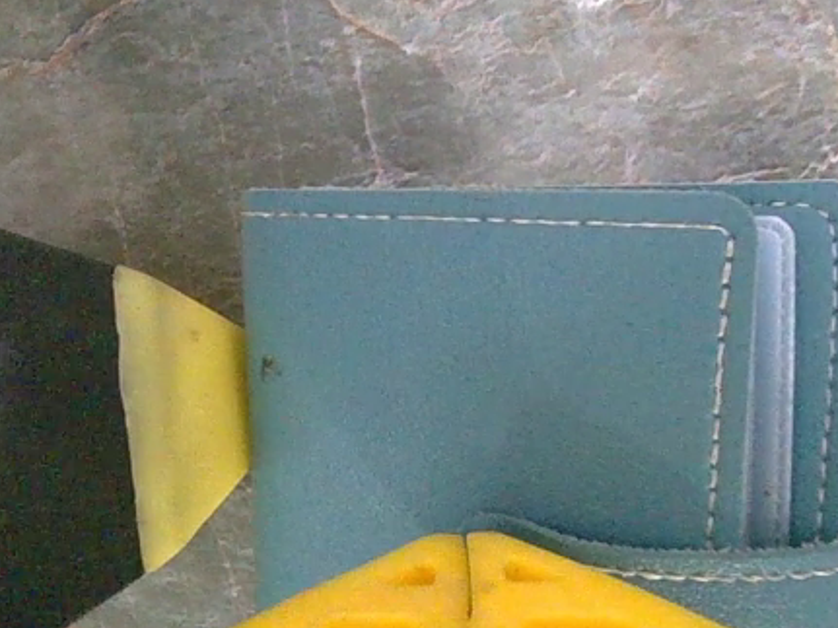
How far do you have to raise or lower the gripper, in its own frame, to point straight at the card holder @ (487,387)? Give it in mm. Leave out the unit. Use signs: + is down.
-21
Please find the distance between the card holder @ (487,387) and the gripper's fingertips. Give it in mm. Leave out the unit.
23
